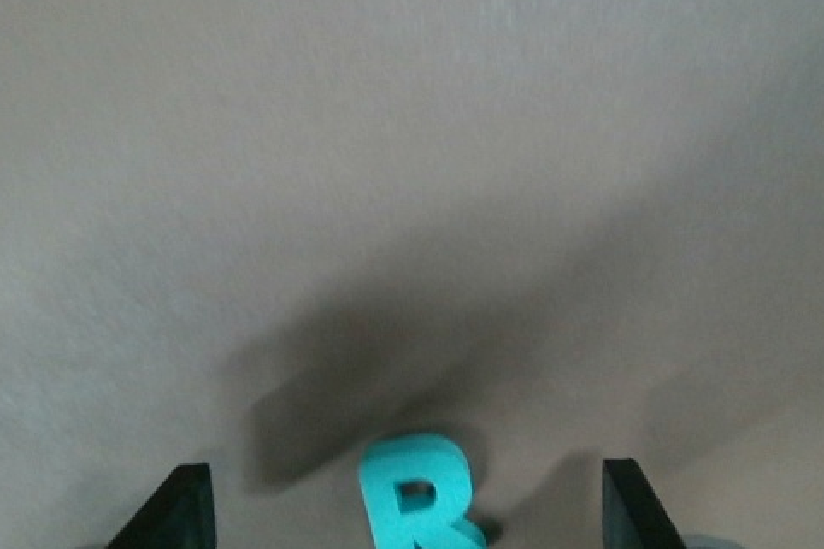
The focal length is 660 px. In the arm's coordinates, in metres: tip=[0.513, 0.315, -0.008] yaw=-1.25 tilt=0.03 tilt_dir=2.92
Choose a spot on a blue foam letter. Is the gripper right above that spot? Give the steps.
Blue foam letter: at (409, 522)
Going straight down, the gripper lands at: (409, 471)
Gap right in the picture ≈ 0.000 m
Gap up in the picture ≈ -0.009 m
Picture right, in the arm's axes = (cos(yaw), sin(yaw)) = (cos(-1.25), sin(-1.25)) = (0.315, -0.949)
Picture up, in the arm's axes = (-sin(yaw), cos(yaw)) = (0.949, 0.315)
Move = gap right · picture right + gap up · picture up = 0.000 · (0.315, -0.949) + (-0.009) · (0.949, 0.315) = (-0.009, -0.003) m
Target = tip + move = (0.513, 0.315) + (-0.009, -0.003) = (0.504, 0.312) m
Length of the move = √((-0.009)² + (-0.003)²) = 0.009 m
Lined up (within 0.02 m)? 0.009 < 0.02, so yes
